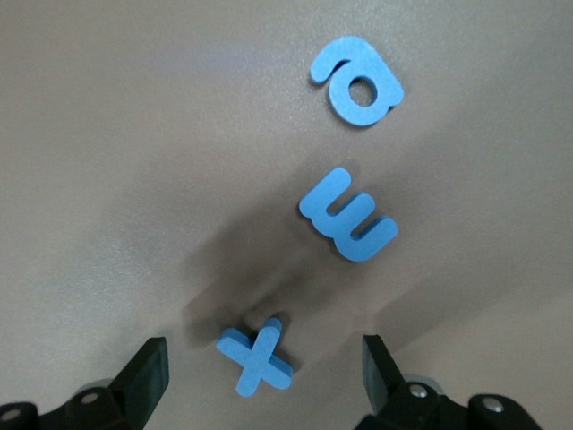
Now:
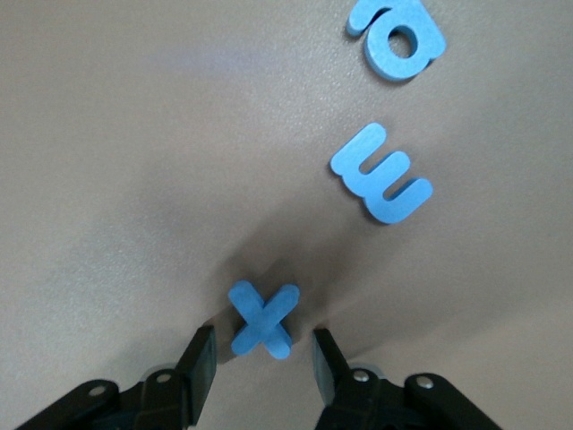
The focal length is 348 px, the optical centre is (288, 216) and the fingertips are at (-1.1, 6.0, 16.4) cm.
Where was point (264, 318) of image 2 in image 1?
[256, 358]
